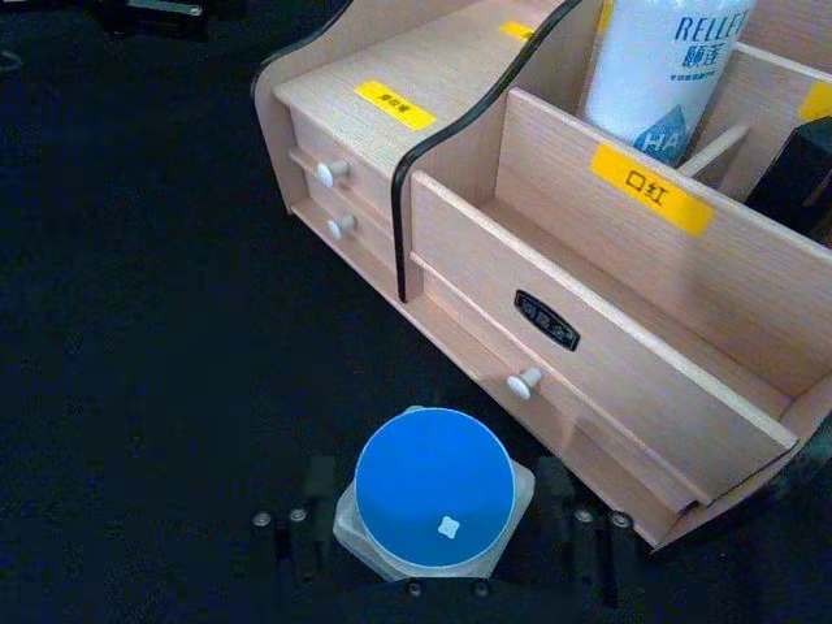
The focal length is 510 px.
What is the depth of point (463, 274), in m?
0.222
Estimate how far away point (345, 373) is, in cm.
25.7
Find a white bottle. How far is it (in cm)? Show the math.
Position in the image: (666, 51)
Edge pixels: (607, 32), (715, 83)
Apparent size = √((715 - 607)² + (83 - 32)²) = 119 px
Real size ≈ 4.3 cm
Depth = focal length · real size / apparent size = 510 · 4.3 / 119 = 18.4 cm
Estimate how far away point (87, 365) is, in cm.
26.3
